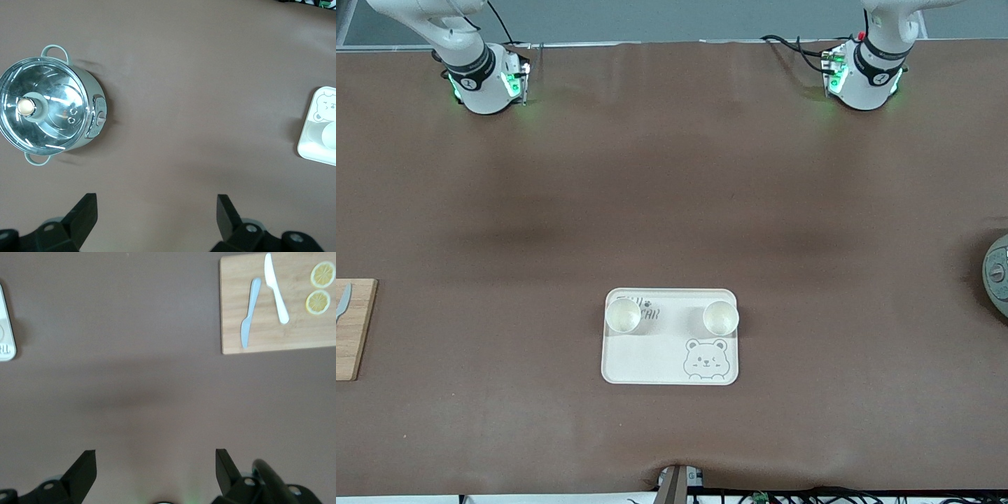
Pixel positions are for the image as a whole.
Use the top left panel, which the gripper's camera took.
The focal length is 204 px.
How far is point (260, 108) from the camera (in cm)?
61.2
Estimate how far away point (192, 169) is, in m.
0.637
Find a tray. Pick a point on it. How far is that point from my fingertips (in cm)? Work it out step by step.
Where the fingertips would meet: pixel (156, 205), depth ≈ 16.4 cm
Tray: pixel (314, 149), depth ≈ 60.6 cm
Forward = object depth - fingertip depth = 60.6 - 16.4 = 44.2 cm
Right of the fingertips ≈ 44.6 cm
Down from the fingertips ≈ 0.1 cm
Total distance = √(forward² + right² + down²) = √(44.2² + 44.6² + 0.1²) = 62.8 cm
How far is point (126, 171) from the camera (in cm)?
64.4
